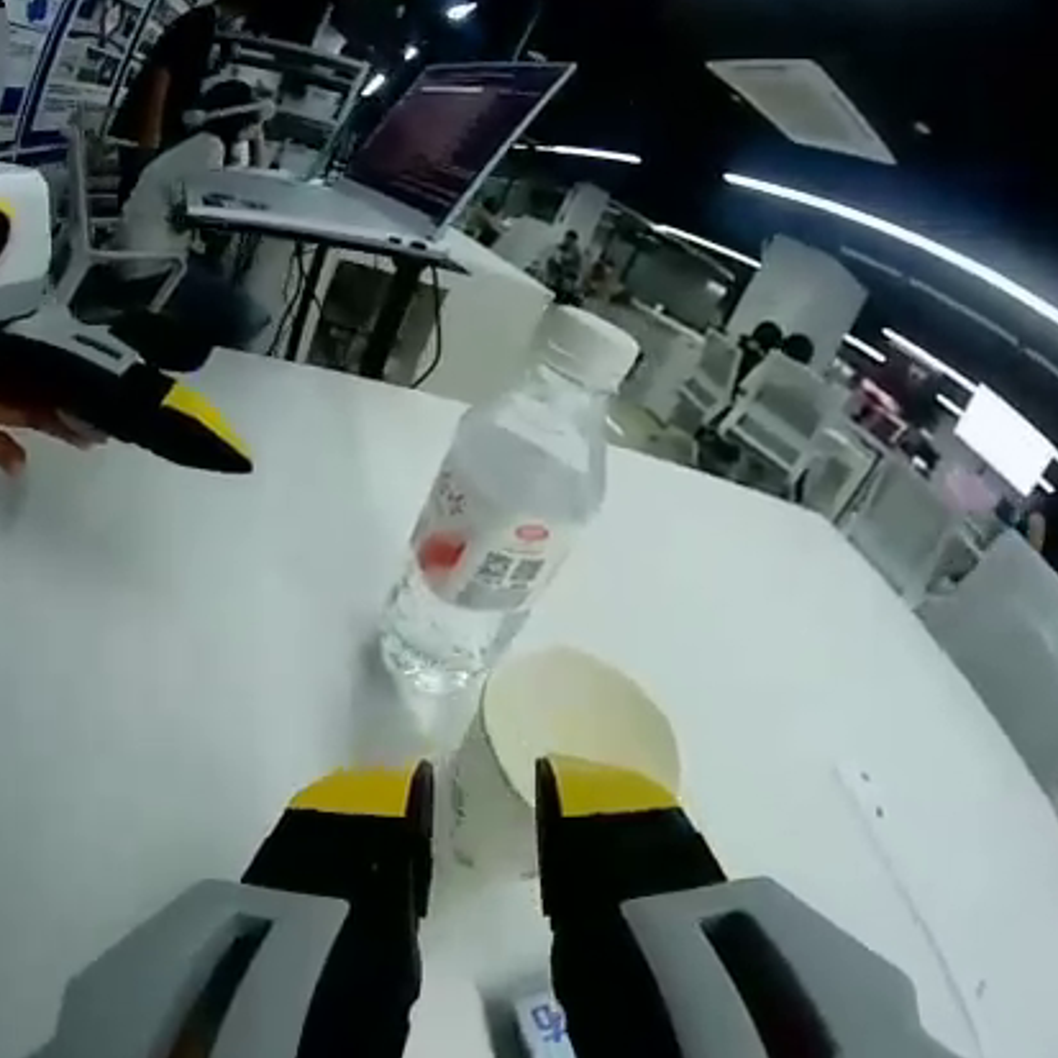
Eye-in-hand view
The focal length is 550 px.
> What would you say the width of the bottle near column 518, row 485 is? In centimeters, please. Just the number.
5.4
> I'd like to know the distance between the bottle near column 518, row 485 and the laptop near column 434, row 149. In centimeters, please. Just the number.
51.6
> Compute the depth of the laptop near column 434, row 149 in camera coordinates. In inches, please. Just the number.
19.9
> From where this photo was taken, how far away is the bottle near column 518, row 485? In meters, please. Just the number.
0.184
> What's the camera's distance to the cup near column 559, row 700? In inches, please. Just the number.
6.5
